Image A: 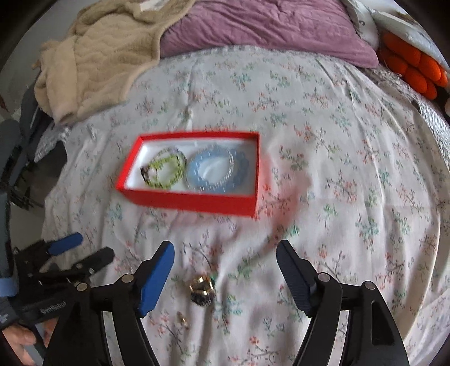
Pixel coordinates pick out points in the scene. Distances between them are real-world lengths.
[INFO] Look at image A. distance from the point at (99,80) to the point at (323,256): 77.7 centimeters
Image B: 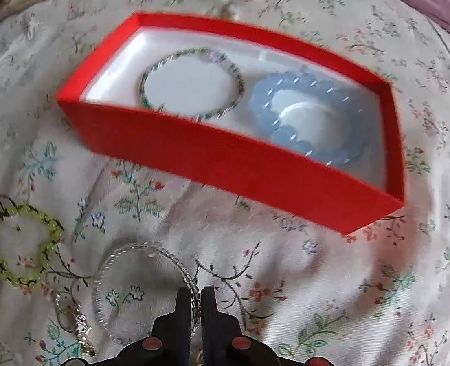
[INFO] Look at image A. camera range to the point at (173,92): 31.8 centimeters
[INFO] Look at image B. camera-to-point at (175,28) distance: 14.9 centimeters
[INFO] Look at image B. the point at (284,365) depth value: 6.3 centimeters
